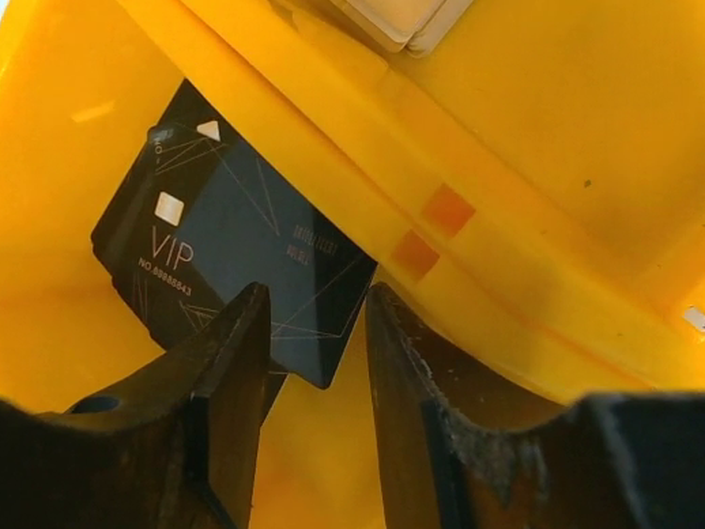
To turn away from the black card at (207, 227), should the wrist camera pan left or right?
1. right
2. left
1
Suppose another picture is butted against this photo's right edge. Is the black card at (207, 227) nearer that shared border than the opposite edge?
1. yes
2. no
2
